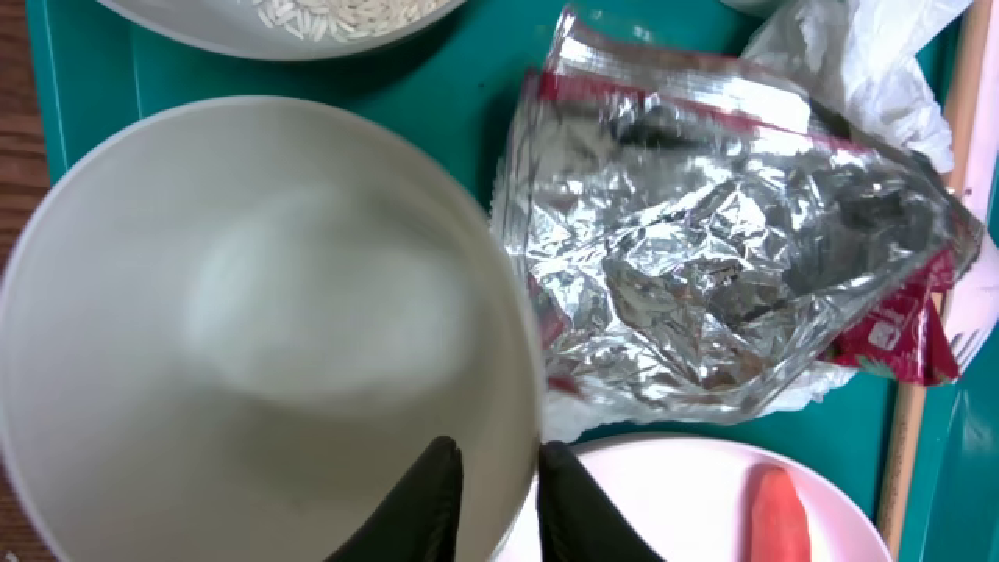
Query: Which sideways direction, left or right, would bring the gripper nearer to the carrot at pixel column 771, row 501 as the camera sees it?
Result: right
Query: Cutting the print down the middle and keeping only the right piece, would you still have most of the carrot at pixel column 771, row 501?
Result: yes
